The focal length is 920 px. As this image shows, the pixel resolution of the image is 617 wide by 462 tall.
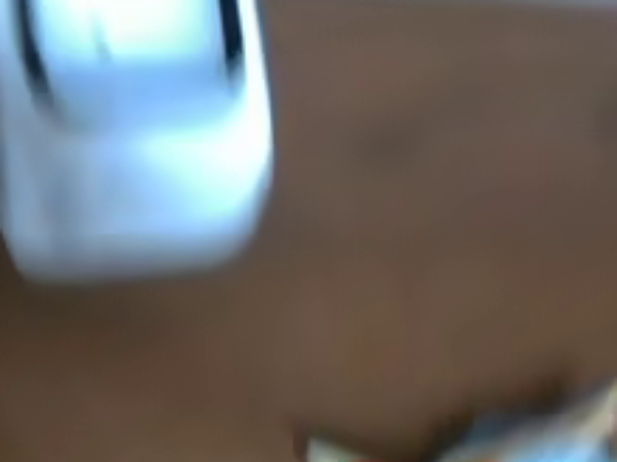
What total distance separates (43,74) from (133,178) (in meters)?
0.040

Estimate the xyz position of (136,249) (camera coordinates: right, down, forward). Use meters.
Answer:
(-0.061, 0.007, 0.326)

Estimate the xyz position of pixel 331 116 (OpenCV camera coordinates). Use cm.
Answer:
(0.9, -4.7, 38.4)

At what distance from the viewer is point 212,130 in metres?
0.286

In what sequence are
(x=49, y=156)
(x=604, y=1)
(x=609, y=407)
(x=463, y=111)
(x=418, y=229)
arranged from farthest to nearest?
1. (x=604, y=1)
2. (x=463, y=111)
3. (x=418, y=229)
4. (x=609, y=407)
5. (x=49, y=156)

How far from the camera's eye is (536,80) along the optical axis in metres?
0.436

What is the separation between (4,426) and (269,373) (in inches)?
3.62

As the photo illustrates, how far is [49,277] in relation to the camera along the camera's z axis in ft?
1.025

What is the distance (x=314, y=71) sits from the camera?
0.392 m

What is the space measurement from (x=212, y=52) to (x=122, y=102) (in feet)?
0.118

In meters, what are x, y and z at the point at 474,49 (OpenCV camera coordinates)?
(0.077, -0.084, 0.431)

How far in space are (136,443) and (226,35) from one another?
13.6 centimetres

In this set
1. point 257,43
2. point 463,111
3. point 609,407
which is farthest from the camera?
point 463,111

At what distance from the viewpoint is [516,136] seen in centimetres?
41.6

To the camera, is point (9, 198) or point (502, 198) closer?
point (9, 198)

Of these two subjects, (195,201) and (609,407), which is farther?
(609,407)

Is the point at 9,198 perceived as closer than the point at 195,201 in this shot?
Yes

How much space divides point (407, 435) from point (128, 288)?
114 millimetres

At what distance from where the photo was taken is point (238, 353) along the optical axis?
32.4cm

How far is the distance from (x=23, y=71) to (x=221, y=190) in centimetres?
7.4

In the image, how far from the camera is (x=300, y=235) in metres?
0.354

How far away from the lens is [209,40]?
295 mm

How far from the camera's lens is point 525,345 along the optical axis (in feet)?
1.207
